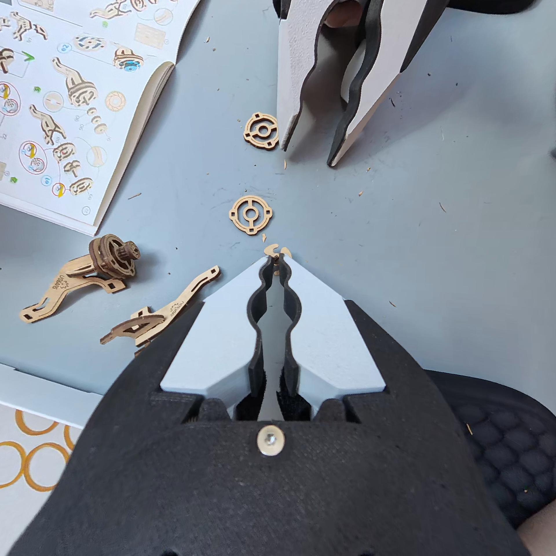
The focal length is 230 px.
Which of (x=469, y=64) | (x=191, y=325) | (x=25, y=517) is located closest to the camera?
(x=191, y=325)

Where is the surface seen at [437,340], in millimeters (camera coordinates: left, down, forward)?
(-117, 46, 171)

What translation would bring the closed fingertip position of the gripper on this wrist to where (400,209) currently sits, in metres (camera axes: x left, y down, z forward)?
(-0.096, -0.040, 0.030)

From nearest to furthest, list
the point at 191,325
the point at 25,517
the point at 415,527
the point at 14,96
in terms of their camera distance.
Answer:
1. the point at 415,527
2. the point at 191,325
3. the point at 25,517
4. the point at 14,96

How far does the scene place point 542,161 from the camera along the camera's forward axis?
19.2 centimetres

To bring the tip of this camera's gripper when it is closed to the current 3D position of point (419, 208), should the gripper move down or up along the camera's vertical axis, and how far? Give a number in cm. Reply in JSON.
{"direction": "up", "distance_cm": 4.0}

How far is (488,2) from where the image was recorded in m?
0.20

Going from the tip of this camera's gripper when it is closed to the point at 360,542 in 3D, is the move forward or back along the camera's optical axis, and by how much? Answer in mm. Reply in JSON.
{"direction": "back", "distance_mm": 115}

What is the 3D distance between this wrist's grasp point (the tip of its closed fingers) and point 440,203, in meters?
0.14

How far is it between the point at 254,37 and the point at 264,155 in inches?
4.23

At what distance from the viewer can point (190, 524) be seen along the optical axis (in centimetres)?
4.0

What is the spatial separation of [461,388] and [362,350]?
12.9cm

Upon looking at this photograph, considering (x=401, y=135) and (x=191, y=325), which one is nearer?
(x=191, y=325)

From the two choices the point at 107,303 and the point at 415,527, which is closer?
the point at 415,527

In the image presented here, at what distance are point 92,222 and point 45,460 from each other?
0.16m

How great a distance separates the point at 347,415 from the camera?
0.06 meters

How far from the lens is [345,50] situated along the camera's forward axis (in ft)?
0.65

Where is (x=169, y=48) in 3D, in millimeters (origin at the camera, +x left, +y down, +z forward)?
(88, -185, 188)

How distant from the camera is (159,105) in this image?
0.19 m

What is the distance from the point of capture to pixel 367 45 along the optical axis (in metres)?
0.15

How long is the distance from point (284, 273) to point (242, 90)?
16.9cm

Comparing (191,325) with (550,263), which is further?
(550,263)

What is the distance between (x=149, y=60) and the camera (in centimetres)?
17.7

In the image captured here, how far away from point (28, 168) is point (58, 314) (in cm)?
10.9

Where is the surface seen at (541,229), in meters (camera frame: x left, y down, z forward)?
(-0.208, -0.038, 0.185)

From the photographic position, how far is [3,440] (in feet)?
0.49

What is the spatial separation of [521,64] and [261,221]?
26.7cm
